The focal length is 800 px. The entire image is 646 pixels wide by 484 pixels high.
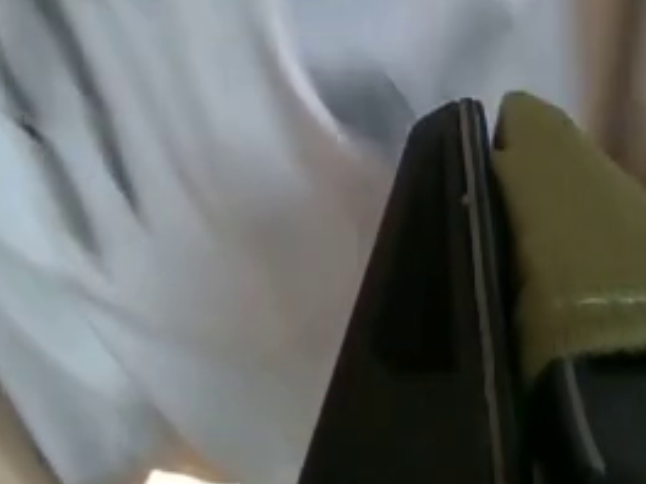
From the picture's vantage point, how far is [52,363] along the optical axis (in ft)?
2.150

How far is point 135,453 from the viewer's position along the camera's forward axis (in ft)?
2.720

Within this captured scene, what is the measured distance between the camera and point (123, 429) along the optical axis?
0.785m

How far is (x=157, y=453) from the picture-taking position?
840 mm
